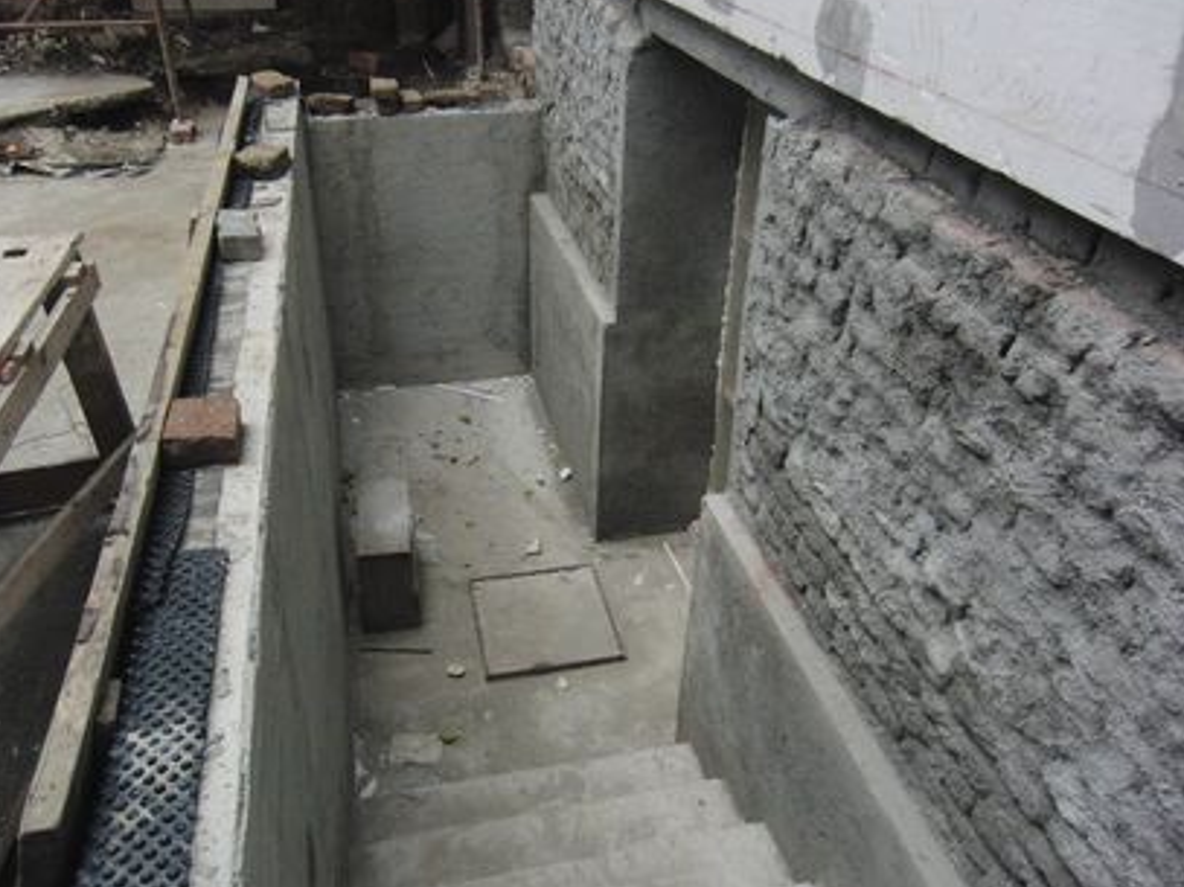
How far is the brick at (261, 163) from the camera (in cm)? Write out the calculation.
Endpoints: (232, 160), (291, 160)
Actual size ≈ 19.8 cm
Size in the image = 291 - 232 = 59 px
Focal length ≈ 920 px
Distance = focal length * actual size / size in the image = 920 * 19.8 / 59 = 308.7 cm
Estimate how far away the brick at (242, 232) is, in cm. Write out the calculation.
Endpoints: (240, 208), (240, 262)
Actual size ≈ 14.6 cm
Size in the image = 262 - 208 = 54 px
Distance = focal length * actual size / size in the image = 920 * 14.6 / 54 = 248.7 cm
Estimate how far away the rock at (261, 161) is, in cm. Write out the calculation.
Endpoints: (232, 160), (291, 160)
Actual size ≈ 19.8 cm
Size in the image = 291 - 232 = 59 px
Distance = focal length * actual size / size in the image = 920 * 19.8 / 59 = 308.7 cm
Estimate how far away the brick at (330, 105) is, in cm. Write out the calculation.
Endpoints: (304, 104), (355, 104)
Actual size ≈ 25.0 cm
Size in the image = 355 - 304 = 51 px
Distance = focal length * actual size / size in the image = 920 * 25.0 / 51 = 451.0 cm
